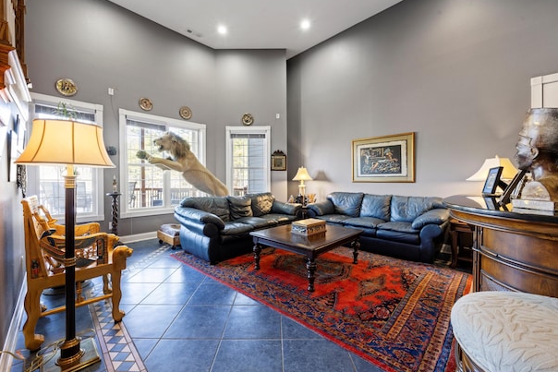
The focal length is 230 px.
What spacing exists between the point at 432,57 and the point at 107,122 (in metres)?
5.74

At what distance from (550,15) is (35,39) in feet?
23.1

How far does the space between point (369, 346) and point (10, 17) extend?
363 centimetres

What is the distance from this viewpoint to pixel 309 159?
5.91m

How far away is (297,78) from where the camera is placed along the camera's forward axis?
19.9 ft

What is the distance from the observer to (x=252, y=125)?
226 inches

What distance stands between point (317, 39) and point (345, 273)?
5209 millimetres

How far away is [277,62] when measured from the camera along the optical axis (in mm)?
5747

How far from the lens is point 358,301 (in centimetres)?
219

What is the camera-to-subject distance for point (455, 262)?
3.07m

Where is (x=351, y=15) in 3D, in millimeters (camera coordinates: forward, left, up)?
(4673, -1453, 3438)

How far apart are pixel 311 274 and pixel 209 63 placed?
5456 millimetres

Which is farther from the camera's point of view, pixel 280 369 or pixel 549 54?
pixel 549 54

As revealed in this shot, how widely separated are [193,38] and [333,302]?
596cm

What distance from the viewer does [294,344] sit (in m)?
1.63

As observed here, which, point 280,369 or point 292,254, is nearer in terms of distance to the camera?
point 280,369

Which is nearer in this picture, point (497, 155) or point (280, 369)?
point (280, 369)

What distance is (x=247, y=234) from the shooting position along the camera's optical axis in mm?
3425

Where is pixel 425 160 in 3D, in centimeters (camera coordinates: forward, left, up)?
(408, -253, 45)

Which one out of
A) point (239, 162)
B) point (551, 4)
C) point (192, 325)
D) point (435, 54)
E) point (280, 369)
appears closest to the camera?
point (280, 369)

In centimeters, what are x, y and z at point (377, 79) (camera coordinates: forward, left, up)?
(466, -196, 212)

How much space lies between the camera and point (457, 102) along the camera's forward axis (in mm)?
3722

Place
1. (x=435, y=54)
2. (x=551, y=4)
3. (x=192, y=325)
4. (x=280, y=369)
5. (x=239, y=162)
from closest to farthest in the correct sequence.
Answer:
(x=280, y=369) < (x=192, y=325) < (x=551, y=4) < (x=435, y=54) < (x=239, y=162)
